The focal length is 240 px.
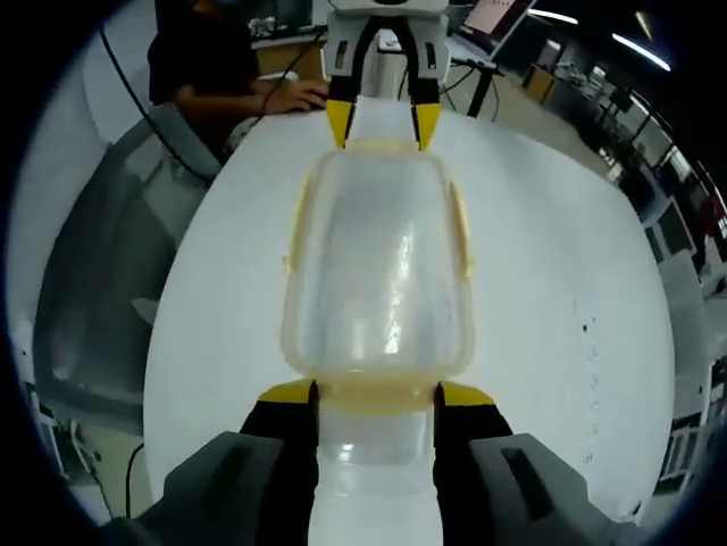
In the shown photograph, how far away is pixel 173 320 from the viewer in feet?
0.690

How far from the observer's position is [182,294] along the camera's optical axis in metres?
0.225

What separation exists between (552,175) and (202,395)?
705 millimetres

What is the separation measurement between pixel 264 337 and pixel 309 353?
7.1cm

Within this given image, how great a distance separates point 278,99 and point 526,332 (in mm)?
592

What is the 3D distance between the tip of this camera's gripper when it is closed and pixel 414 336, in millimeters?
62

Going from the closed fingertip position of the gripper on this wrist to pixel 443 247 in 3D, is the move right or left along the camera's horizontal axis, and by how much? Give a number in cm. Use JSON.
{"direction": "right", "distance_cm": 5.4}

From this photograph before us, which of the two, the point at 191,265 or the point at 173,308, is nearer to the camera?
the point at 173,308

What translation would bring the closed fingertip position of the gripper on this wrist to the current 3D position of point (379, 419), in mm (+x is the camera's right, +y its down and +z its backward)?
(-5, 74, -66)

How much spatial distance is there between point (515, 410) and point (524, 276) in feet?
0.543

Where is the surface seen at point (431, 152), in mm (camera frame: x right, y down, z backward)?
(96, -207, -356)

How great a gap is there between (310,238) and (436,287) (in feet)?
0.396

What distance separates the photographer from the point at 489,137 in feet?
1.357

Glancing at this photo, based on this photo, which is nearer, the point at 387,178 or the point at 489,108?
the point at 387,178

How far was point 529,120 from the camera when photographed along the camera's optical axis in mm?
2196

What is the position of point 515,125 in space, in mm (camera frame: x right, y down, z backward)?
(1617, -1728, -1995)

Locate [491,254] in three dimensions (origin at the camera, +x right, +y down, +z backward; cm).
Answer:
(14.9, -2.9, -27.8)

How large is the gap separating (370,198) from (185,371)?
10.84 inches

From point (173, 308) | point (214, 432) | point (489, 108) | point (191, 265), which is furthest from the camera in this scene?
point (489, 108)

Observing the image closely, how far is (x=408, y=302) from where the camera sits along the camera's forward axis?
7.69 inches

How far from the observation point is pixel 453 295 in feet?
0.655

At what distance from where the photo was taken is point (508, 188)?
1.119 ft

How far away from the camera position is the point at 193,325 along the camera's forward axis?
0.212 m

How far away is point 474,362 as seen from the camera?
0.724 feet

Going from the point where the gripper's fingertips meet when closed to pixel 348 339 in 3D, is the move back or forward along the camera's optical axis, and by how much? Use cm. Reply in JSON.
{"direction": "forward", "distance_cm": 5.5}

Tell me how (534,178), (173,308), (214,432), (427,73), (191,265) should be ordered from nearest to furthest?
1. (427,73)
2. (214,432)
3. (173,308)
4. (191,265)
5. (534,178)
